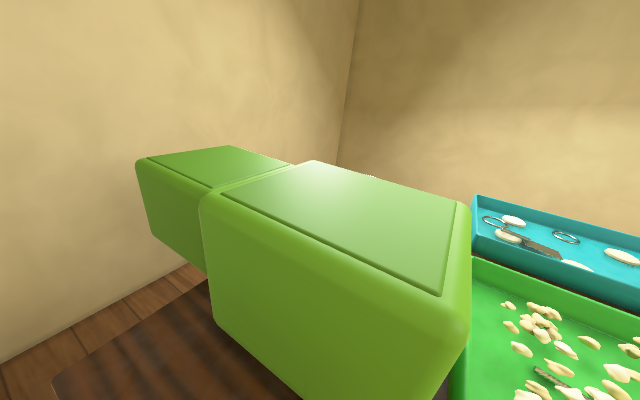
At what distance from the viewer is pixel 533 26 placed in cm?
202.4

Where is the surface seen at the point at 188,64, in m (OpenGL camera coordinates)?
(-0.782, 0.806, -1.348)

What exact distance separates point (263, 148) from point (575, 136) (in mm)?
2889

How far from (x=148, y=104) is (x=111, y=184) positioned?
0.477 metres

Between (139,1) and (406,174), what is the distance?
285.8 centimetres

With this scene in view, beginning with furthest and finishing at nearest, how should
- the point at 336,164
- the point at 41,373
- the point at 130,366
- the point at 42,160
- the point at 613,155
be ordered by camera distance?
the point at 336,164 > the point at 613,155 > the point at 41,373 > the point at 42,160 > the point at 130,366

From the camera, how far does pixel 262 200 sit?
408 millimetres

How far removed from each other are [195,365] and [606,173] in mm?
3343

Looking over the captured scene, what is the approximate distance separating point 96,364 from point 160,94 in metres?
1.313

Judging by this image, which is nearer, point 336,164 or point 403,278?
point 403,278

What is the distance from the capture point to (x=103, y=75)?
1.063m

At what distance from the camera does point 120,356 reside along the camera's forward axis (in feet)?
1.581

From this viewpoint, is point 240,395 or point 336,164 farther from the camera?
point 336,164

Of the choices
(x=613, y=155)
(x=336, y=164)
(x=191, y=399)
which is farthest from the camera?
(x=336, y=164)

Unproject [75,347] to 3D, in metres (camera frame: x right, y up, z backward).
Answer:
(-1.268, -0.765, -1.175)

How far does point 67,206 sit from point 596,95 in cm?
383.1

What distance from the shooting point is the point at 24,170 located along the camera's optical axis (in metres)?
0.954

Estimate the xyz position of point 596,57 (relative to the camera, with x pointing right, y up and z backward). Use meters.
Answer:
(2.311, 1.191, -1.895)

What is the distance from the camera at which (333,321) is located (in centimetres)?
31.1

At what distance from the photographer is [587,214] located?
7.289 ft

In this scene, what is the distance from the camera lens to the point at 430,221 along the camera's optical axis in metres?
0.407

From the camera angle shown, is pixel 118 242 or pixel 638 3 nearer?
pixel 118 242

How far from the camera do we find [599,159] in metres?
2.066
